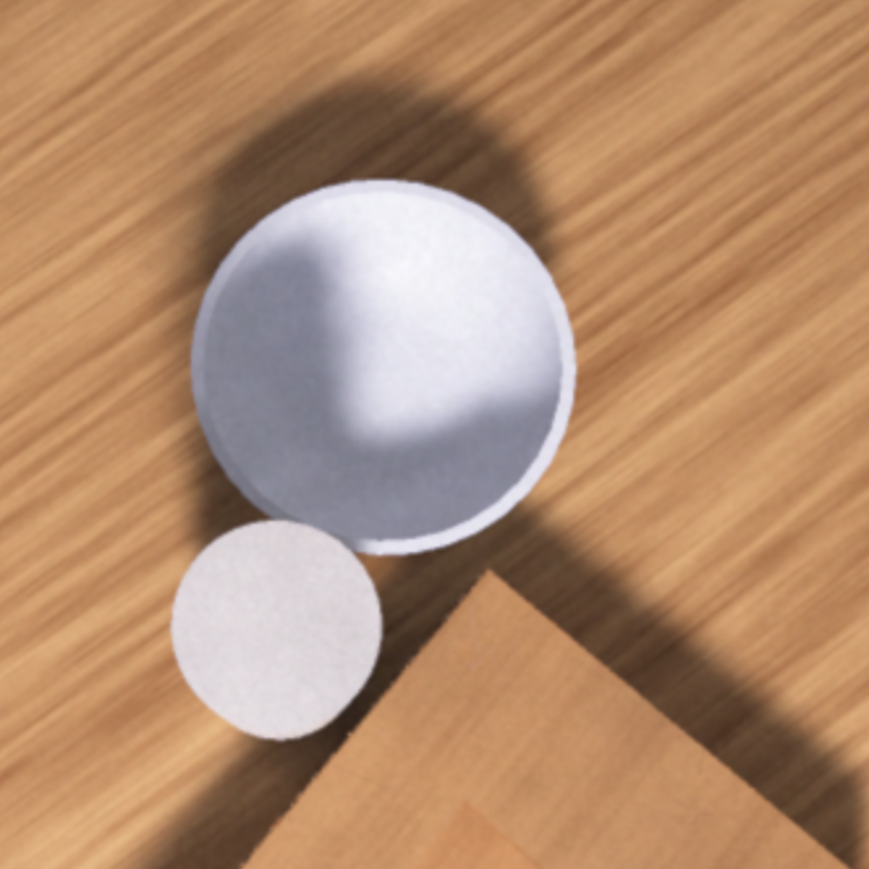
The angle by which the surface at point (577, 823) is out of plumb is 90°.
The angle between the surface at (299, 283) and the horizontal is 45°.
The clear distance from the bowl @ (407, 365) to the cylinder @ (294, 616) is 0.2in.
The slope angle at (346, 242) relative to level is 54°.
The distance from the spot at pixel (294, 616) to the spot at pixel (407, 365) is 4.4in.
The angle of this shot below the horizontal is 78°.
